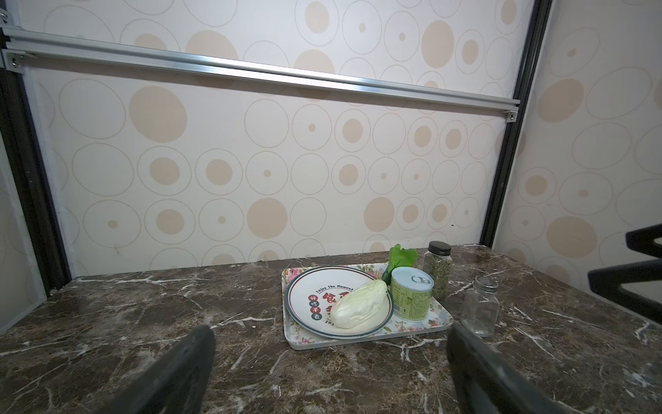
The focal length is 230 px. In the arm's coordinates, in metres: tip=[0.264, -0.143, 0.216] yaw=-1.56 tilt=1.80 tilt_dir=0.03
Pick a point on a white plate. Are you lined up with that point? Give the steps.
White plate: at (316, 289)
Spot straight below the gripper: below the image
Gap right in the image: about -0.002 m
Gap up in the image: about 0.343 m
Image right, in the arm's axes = (cos(yaw), sin(yaw)) = (cos(-1.56), sin(-1.56)) = (0.011, -1.000)
Image up, in the arm's axes = (-sin(yaw), cos(yaw)) = (1.000, 0.011)
Move = gap right * image right + gap up * image up = -0.002 * (0.011, -1.000) + 0.343 * (1.000, 0.011) = (0.343, 0.006) m
Target = tip + move = (0.264, -0.143) + (0.343, 0.006) = (0.607, -0.137) m
Length of the move = sqrt(0.343^2 + 0.006^2) = 0.343 m
Lined up (within 0.02 m)? 0.343 >= 0.02, so no
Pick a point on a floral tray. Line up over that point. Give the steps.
Floral tray: at (302, 339)
Spot straight below the gripper: below the image
Gap right in the image: about -0.019 m
Gap up in the image: about 0.224 m
Image right, in the arm's axes = (cos(yaw), sin(yaw)) = (cos(-1.56), sin(-1.56)) = (0.011, -1.000)
Image up, in the arm's axes = (-sin(yaw), cos(yaw)) = (1.000, 0.011)
Move = gap right * image right + gap up * image up = -0.019 * (0.011, -1.000) + 0.224 * (1.000, 0.011) = (0.224, 0.021) m
Target = tip + move = (0.264, -0.143) + (0.224, 0.021) = (0.488, -0.122) m
Length of the move = sqrt(0.224^2 + 0.021^2) = 0.225 m
Lined up before moving (within 0.02 m)? 0.225 >= 0.02, so no
